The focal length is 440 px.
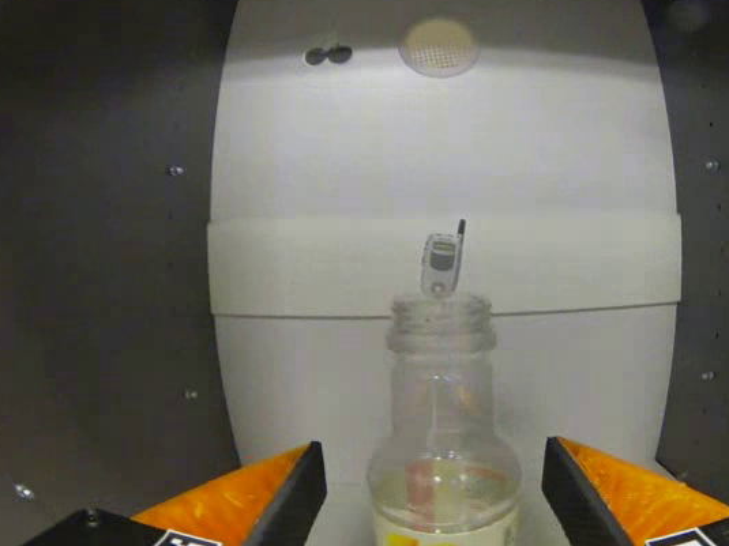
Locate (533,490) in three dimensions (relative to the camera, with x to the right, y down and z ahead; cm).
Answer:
(11.8, 18.9, 27.1)

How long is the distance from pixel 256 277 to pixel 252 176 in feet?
0.257

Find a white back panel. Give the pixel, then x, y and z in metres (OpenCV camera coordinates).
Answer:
[448, 170], at (0.053, -0.075, 0.270)

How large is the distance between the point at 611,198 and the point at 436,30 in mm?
186

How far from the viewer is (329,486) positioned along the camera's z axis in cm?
30.3

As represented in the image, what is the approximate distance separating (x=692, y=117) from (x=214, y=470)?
432 millimetres

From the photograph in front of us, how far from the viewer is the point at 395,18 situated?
27.1 centimetres

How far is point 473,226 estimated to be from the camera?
0.269m

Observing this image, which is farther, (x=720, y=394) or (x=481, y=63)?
(x=481, y=63)

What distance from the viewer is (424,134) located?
271 mm

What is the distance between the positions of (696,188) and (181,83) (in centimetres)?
34.6

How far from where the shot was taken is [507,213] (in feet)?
0.868

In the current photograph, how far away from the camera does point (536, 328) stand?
0.267 metres

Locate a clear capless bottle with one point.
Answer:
[444,470]

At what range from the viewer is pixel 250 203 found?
0.291 meters

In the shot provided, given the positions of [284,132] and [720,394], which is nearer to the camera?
[720,394]

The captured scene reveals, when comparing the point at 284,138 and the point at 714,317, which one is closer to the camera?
the point at 714,317

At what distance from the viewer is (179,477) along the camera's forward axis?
0.225 meters

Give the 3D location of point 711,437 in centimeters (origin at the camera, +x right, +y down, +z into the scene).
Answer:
(21.7, 12.8, 19.6)
